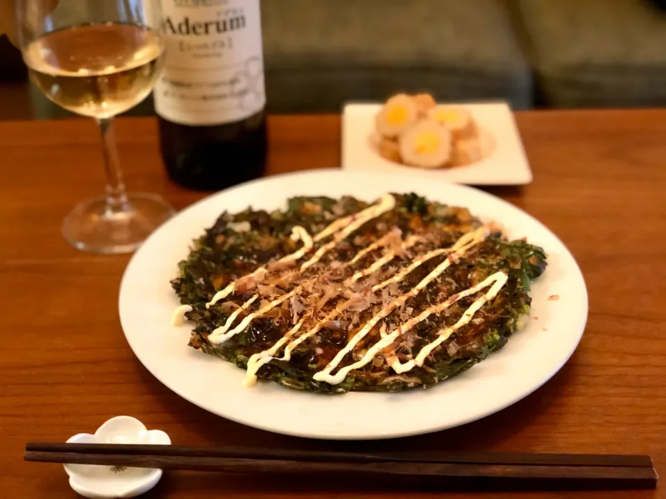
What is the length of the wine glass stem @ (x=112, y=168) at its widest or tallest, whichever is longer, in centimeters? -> 5.9
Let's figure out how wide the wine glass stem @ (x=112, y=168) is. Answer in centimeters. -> 0.9
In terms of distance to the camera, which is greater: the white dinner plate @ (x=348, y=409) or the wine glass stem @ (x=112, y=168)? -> wine glass stem
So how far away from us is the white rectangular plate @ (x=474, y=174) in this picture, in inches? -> 27.8
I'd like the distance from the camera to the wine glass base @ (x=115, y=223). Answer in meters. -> 0.662
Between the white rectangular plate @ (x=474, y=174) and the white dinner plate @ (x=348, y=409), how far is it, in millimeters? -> 261
